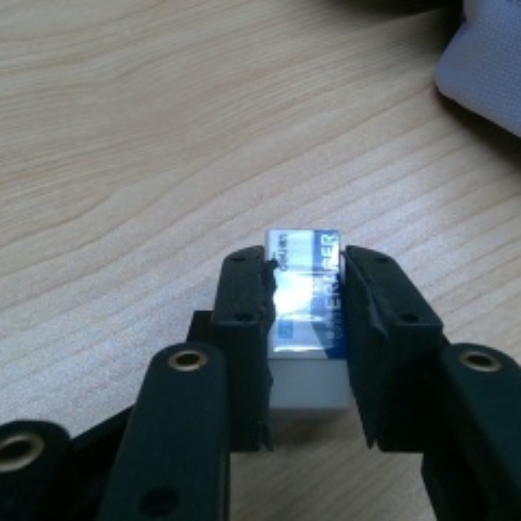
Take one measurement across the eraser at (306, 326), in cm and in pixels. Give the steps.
True size ≈ 3.8 cm
Opposite edges: (302, 231), (311, 409)
Size in the image = √((311 - 302)² + (409 - 231)²) = 178 px
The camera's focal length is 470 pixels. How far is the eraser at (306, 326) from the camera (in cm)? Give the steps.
Depth = focal length · true size / size in the image = 470 · 3.8 / 178 = 10.0 cm
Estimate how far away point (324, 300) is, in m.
0.097
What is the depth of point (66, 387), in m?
0.105
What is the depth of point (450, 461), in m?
0.068
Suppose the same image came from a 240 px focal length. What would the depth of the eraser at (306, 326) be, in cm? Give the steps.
Depth = focal length · true size / size in the image = 240 · 3.8 / 178 = 5.1 cm
